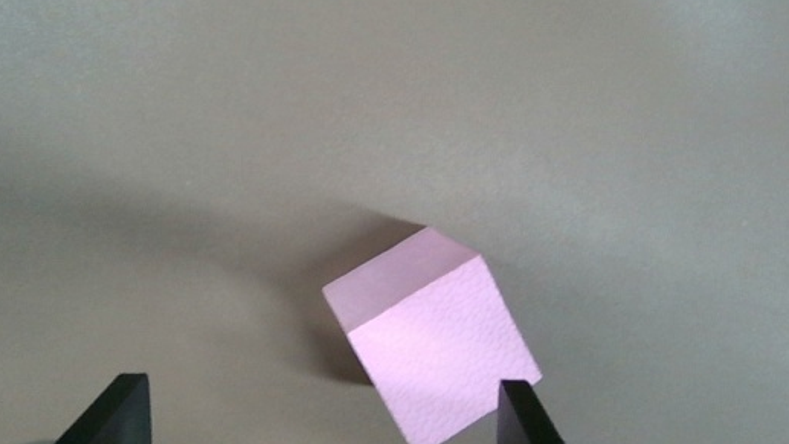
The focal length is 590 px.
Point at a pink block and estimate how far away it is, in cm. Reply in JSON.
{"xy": [431, 339], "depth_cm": 22.6}
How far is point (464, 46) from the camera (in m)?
0.28
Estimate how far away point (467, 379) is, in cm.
23.0
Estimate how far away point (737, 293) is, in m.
0.32
